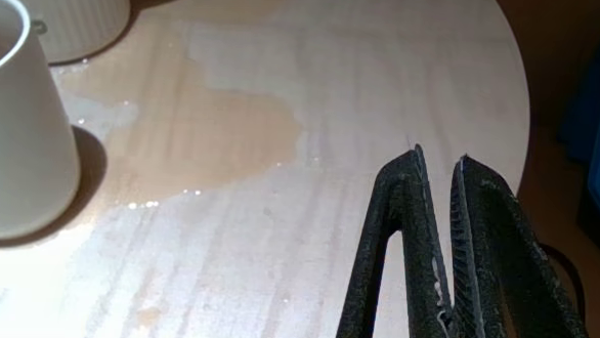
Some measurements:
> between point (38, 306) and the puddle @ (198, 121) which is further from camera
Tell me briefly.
Of point (38, 306) and the puddle @ (198, 121), the more distant from the viewpoint is the puddle @ (198, 121).
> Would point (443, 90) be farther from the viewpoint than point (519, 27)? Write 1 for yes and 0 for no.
0
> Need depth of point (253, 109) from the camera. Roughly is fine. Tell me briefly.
From the viewpoint of this photo, point (253, 109) is 403 mm away.
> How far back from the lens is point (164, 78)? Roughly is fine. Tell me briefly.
From the viewpoint of this photo, point (164, 78) is 424 mm away.
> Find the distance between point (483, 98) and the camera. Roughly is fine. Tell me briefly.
In camera coordinates, point (483, 98) has a depth of 399 mm.
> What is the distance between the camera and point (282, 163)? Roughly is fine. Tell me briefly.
Point (282, 163) has a depth from the camera of 371 mm.
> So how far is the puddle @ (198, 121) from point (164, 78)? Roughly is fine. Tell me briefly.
A string stretched from the puddle @ (198, 121) to point (164, 78) would measure 45 mm.
